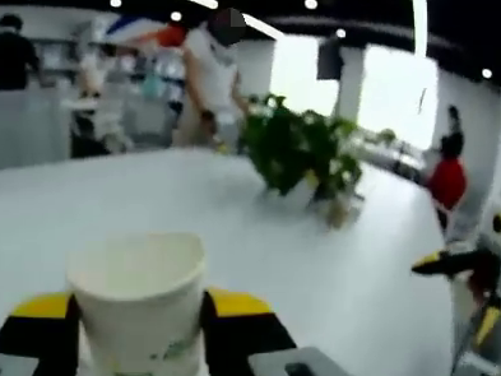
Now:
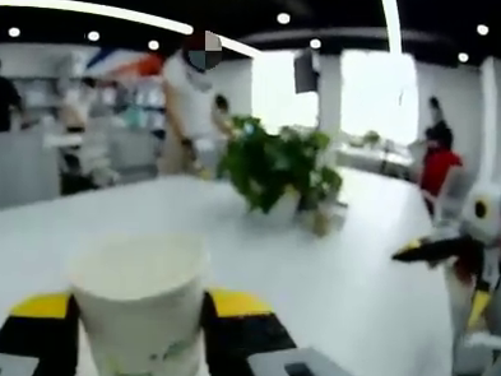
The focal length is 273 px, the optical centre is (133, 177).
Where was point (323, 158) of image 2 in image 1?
[345, 146]
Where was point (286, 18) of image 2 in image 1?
[313, 4]
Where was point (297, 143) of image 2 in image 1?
[322, 127]
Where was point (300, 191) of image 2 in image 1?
[319, 178]
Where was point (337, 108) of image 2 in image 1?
[355, 101]
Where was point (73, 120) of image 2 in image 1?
[89, 85]
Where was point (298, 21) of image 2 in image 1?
[325, 8]
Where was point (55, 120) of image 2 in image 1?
[71, 84]
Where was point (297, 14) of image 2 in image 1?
[325, 2]
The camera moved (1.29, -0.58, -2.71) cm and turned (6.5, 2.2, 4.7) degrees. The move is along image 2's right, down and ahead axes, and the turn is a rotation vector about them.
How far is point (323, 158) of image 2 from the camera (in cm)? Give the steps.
Match in image 1: (345, 146)
Lens distortion: too large to triangulate
Estimated depth ≈ 61.1 cm
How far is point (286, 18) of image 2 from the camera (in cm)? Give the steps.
Match in image 1: (313, 4)
Lens distortion: too large to triangulate
Estimated depth ≈ 310.2 cm
